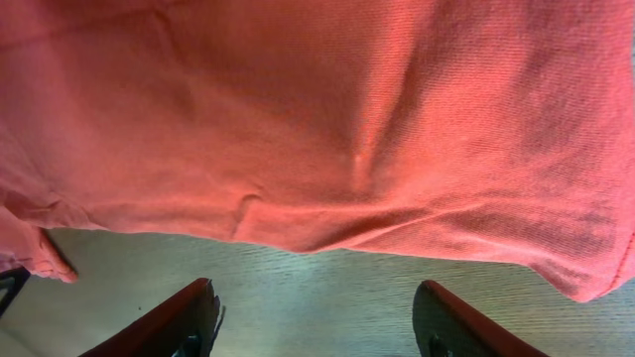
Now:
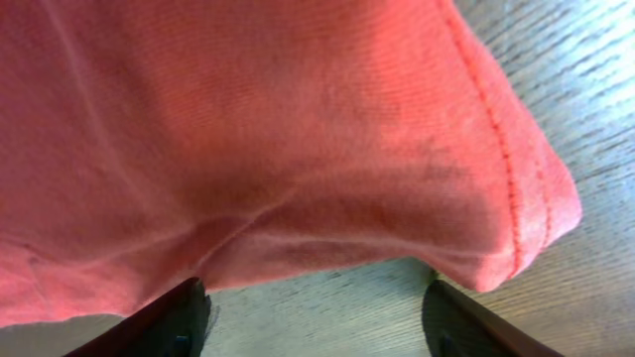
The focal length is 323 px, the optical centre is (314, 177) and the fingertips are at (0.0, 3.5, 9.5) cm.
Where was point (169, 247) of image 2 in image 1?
[365, 215]
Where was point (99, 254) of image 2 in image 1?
[310, 206]
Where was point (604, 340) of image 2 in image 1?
out of view
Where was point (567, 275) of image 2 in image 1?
[622, 310]
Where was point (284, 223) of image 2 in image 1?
[460, 223]
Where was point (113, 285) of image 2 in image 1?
[301, 228]
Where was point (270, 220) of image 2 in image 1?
[450, 218]
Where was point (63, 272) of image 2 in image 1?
[269, 210]
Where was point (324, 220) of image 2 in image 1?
[493, 227]
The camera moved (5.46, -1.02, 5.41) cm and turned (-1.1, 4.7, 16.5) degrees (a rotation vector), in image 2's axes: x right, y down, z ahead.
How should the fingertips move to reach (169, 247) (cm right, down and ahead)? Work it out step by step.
Match in image 1: (365, 215)
Lens distortion: small
Corrected for the turn = (365, 215) rotated by (1.1, -4.7, -16.5) degrees = (346, 196)
Shift in x = 346 − 169 = 177 px
Pixels from centre = 346 − 314 = 32 px
Depth = (focal length × move right − pixels from centre × move ahead) / shift = (323 × 5.46 − 32 × 5.41) / 177 = (1763.58 − 173.12) / 177 = 1590.46 / 177 = 9.0 cm
Right of the camera = (x − centre x) × depth / focal length = (169 − 314) × 9.0 / 323 = -4.0 cm
Down from the camera = (y − centre y) × depth / focal length = (247 − 177) × 9.0 / 323 = 2.0 cm
Offset = (right, down, depth) − fingertips = (-4.0, 2.0, 9.0) − (0.0, 3.5, 9.5) = (-4.0, -1.5, -0.5) cm
Would the fingertips close on that exact spot? maybe
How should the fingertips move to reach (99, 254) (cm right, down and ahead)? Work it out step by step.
Match in image 1: (310, 206)
Lens distortion: small
Corrected for the turn = (310, 206) rotated by (1.1, -4.7, -16.5) degrees = (291, 204)
Shift in x = 291 − 99 = 192 px
Pixels from centre = 291 − 314 = -23 px
Depth = (focal length × move right − pixels from centre × move ahead) / shift = (323 × 5.46 − (-23) × 5.41) / 192 = (1763.58 − (-124.43)) / 192 = 1888.01 / 192 = 9.8 cm
Right of the camera = (x − centre x) × depth / focal length = (99 − 314) × 9.8 / 323 = -6.5 cm
Down from the camera = (y − centre y) × depth / focal length = (254 − 177) × 9.8 / 323 = 2.3 cm
Offset = (right, down, depth) − fingertips = (-6.5, 2.3, 9.8) − (0.0, 3.5, 9.5) = (-6.5, -1.2, 0.3) cm
Would the fingertips close on that exact spot? no
